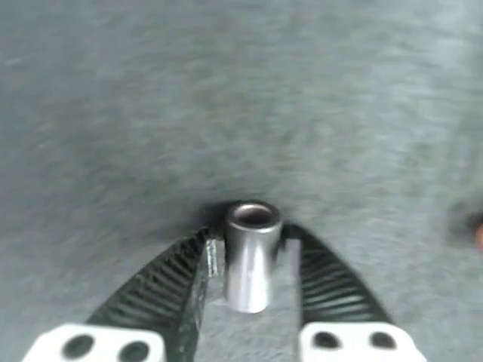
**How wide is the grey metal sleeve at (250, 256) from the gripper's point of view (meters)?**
Edge to edge, the grey metal sleeve at (250, 256) spans 0.018 m.

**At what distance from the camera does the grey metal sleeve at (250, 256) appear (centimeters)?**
The distance from the camera to the grey metal sleeve at (250, 256) is 11.7 cm.

